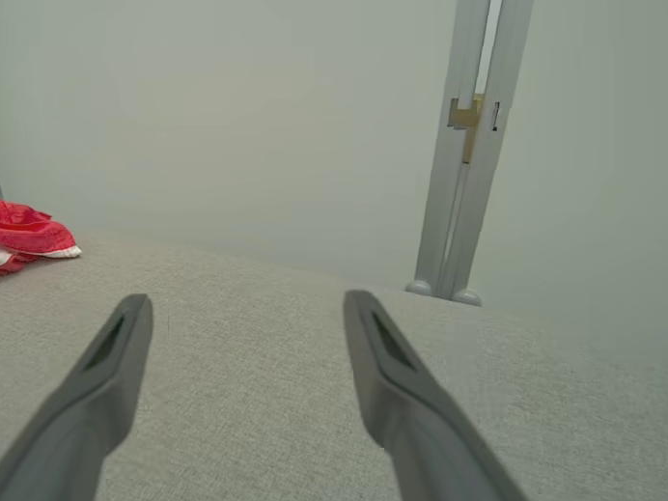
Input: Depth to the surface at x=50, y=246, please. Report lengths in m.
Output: 0.450 m
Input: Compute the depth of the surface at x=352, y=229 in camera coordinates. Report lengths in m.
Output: 0.773 m
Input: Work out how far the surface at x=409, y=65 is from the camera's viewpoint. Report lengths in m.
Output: 0.663 m
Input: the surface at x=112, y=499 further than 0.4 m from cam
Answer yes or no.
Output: no
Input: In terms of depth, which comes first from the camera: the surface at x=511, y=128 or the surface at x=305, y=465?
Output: the surface at x=305, y=465
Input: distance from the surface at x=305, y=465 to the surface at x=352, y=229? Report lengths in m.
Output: 0.542 m
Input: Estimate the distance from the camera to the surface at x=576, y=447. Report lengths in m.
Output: 0.293 m
